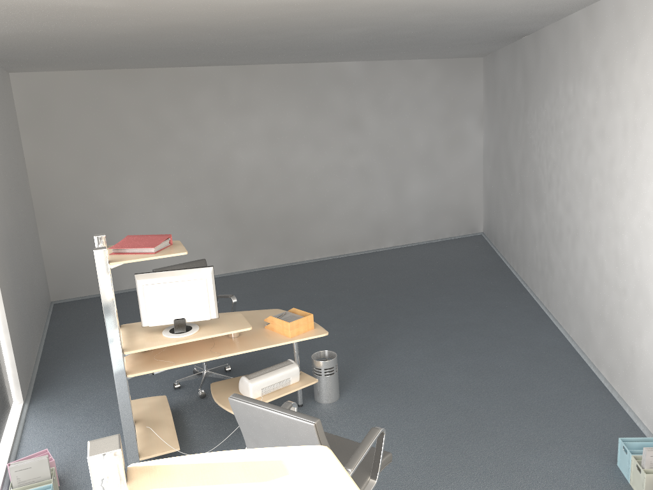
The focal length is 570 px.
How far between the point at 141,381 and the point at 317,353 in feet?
5.63

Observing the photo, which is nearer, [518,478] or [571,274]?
[518,478]

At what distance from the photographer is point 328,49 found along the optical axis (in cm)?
665

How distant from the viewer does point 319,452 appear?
139cm

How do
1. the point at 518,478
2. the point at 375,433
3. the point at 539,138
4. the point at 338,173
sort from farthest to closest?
the point at 338,173 → the point at 539,138 → the point at 518,478 → the point at 375,433

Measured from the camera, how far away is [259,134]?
823 cm

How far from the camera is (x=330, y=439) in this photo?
121 inches

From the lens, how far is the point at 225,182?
8.18 metres

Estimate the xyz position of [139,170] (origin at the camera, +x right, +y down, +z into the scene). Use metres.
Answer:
(-2.55, -1.02, 7.72)

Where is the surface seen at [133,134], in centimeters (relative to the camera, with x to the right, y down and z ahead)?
(-259, -148, 761)

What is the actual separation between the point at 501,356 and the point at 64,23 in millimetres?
4450

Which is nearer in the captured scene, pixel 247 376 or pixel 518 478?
pixel 518 478

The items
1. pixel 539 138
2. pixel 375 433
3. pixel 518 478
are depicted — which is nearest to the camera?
pixel 375 433

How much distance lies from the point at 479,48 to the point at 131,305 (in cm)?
582

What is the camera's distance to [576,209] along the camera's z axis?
5.13m

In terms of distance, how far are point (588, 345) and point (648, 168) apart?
1.88m

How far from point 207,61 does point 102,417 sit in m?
4.53

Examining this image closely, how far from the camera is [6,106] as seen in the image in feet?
20.7

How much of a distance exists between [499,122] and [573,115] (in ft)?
10.6

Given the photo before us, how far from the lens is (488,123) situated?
9.10m

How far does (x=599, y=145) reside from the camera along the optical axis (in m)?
4.53

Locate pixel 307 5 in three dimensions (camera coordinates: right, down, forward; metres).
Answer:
(-0.13, -1.62, 3.84)

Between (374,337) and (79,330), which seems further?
(79,330)
